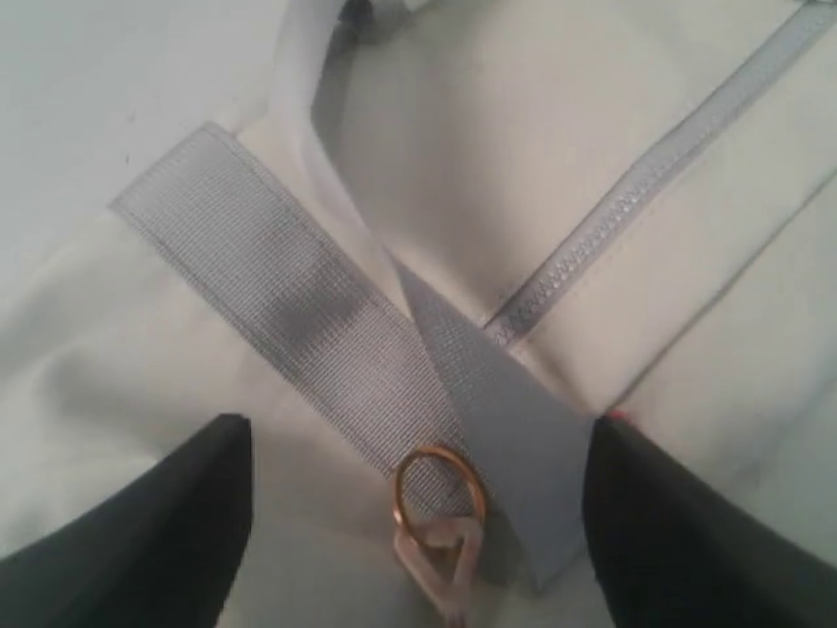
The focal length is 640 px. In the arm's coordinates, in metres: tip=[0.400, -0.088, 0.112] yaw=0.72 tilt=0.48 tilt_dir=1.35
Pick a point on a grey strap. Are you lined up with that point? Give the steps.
Grey strap: at (288, 308)
Where the gripper would land: (334, 382)
Error right in the image ~ -0.011 m
Error up in the image ~ 0.021 m
Image right, in the arm's axes = (cos(yaw), sin(yaw)) = (cos(0.72), sin(0.72)) = (0.752, 0.659)
Image up, in the arm's axes = (-sin(yaw), cos(yaw)) = (-0.659, 0.752)
Move = error right * image right + error up * image up = -0.011 * (0.752, 0.659) + 0.021 * (-0.659, 0.752) = (-0.022, 0.009) m
Target = tip + move = (0.400, -0.088) + (-0.022, 0.009) = (0.378, -0.079) m
Length of the move = sqrt((-0.022)**2 + 0.009**2) = 0.024 m
Lined up (within 0.02 m)? 0.024 >= 0.02, so no
